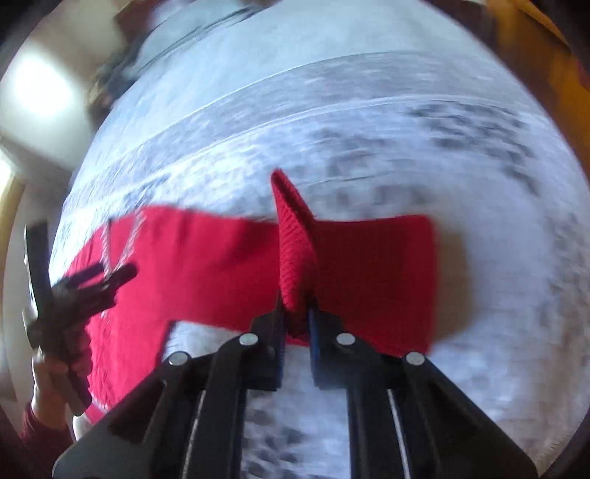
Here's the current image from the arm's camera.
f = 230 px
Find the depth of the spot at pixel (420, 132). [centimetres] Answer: 18.5 cm.
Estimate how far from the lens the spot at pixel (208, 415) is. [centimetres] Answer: 4.3 cm.
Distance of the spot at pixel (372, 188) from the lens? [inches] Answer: 7.4 in.
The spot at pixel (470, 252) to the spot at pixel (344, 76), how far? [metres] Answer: 0.279 m.
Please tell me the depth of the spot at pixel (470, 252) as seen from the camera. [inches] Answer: 5.5 in.
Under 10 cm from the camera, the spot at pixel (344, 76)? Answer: No.
